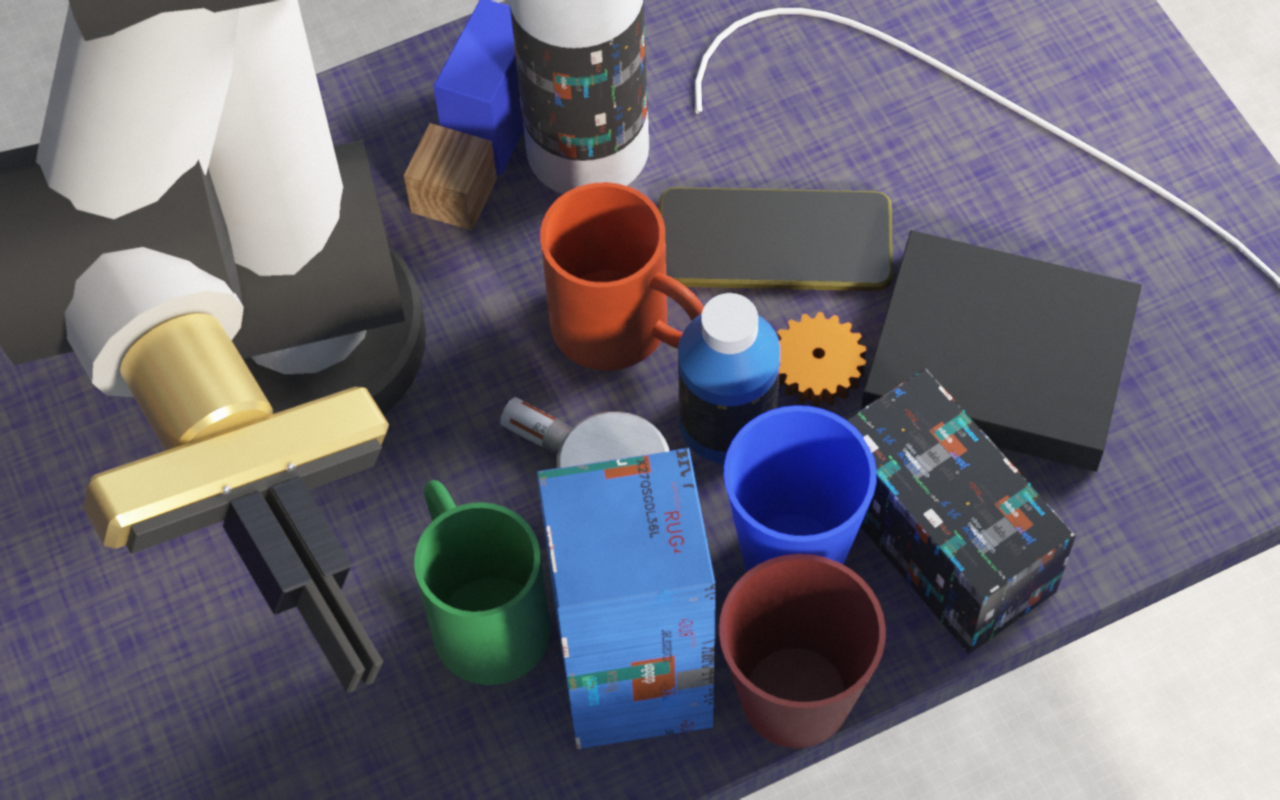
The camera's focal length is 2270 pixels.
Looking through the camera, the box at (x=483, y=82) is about 134 cm away.
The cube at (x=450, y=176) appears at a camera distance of 136 cm.
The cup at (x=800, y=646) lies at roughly 124 cm from the camera.
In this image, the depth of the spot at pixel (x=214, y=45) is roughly 104 cm.
